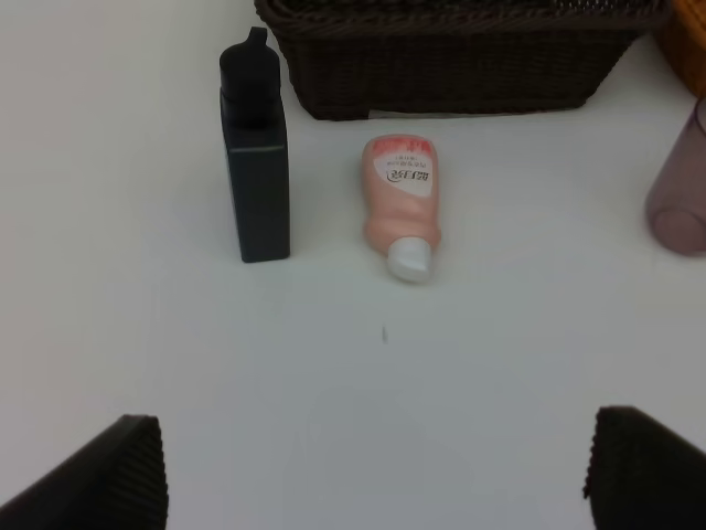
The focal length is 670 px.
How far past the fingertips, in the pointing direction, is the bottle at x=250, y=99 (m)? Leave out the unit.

0.265

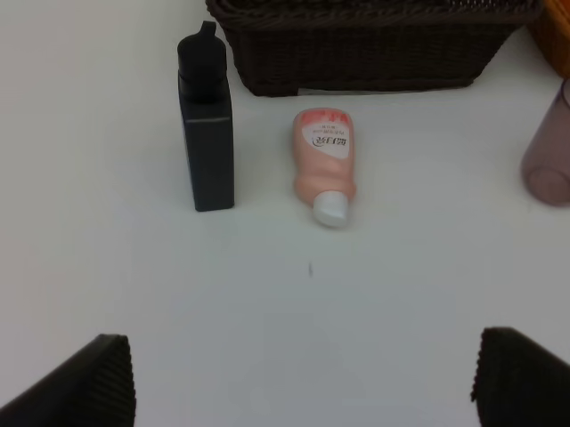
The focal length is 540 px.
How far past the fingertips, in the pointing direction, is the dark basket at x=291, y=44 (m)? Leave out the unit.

0.390

